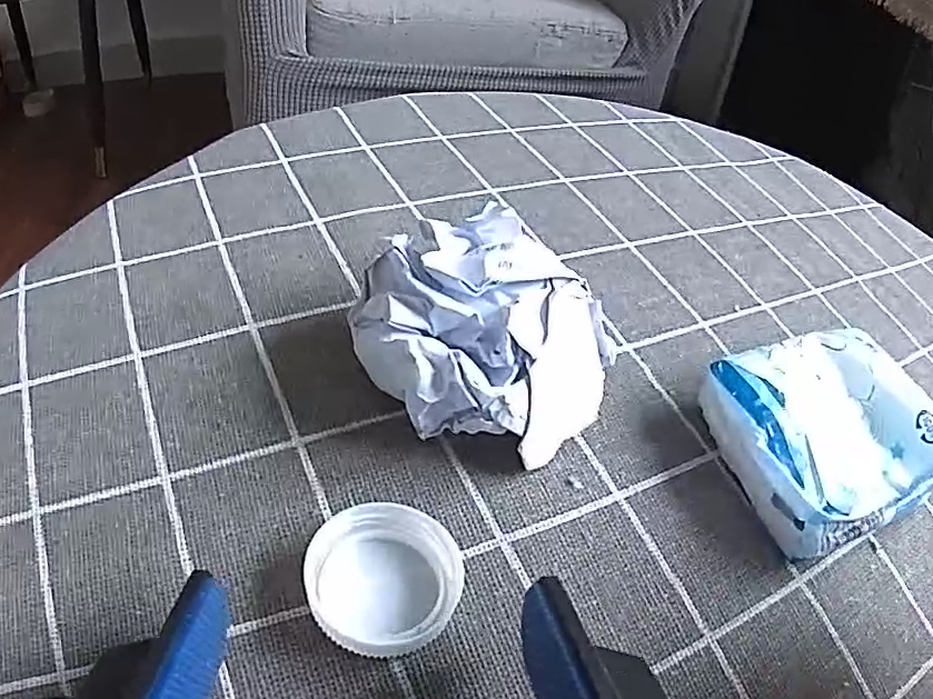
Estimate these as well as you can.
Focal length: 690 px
With y pointing up, when moving the mouse from the blue tissue pack to the white bottle cap at pixel (x=381, y=593), is the vertical offset negative or positive? negative
From which side of the photo should a sideways-moving cover start so that the blue tissue pack stays visible longer than the crumpled paper ball, right or left? left
Suppose someone mistakenly exchanged the positions of the blue tissue pack and the white bottle cap at pixel (x=381, y=593). Would the blue tissue pack end up on the right or left of the white bottle cap at pixel (x=381, y=593) from this camera's view? left
Printing this photo line by line beginning at the top, would the blue tissue pack start printing earlier than the white bottle cap at pixel (x=381, y=593)? yes
Which way should the gripper drift, left or right, to bump into the grey checked cloth at pixel (x=39, y=457)? left
